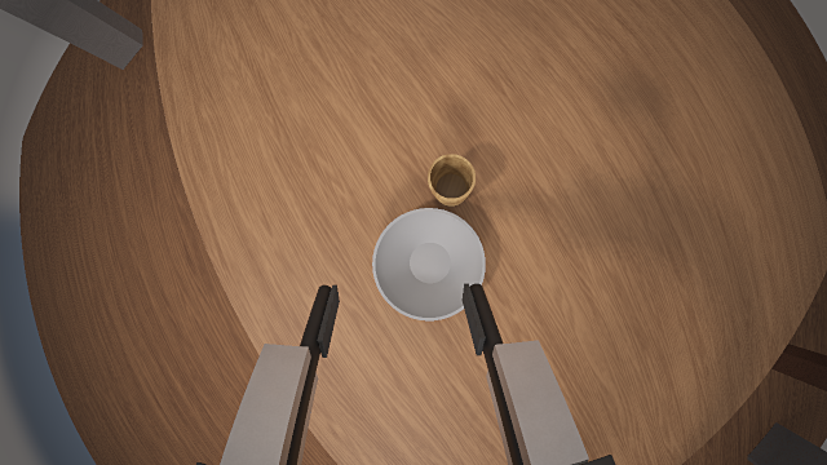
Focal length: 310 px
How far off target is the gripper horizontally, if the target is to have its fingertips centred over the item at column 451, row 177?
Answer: 3.0 inches
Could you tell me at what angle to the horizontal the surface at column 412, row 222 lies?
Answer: 47 deg
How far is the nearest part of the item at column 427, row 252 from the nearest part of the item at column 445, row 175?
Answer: 0.2 inches
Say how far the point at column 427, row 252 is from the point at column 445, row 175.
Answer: 2.8 inches
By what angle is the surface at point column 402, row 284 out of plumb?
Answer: 49 deg
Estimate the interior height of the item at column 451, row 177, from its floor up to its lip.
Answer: 2.0 inches
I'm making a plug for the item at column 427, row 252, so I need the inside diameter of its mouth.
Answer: 3.5 inches
